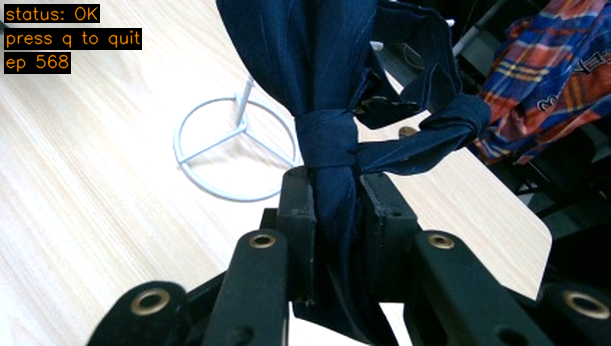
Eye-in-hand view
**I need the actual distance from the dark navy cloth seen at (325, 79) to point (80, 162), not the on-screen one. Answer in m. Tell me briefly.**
0.281 m

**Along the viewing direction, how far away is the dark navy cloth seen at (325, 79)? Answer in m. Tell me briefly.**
Around 0.084 m.

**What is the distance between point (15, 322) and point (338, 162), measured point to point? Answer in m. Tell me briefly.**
Around 0.260 m, point to point.

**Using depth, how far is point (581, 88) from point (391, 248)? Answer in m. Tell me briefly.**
roughly 0.947 m

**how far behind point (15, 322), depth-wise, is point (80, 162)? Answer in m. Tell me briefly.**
0.066 m more distance.

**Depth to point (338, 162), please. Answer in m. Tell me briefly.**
Around 0.086 m.

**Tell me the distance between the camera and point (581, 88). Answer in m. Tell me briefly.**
0.740 m.

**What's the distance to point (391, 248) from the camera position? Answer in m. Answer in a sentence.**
I'd say 0.075 m.

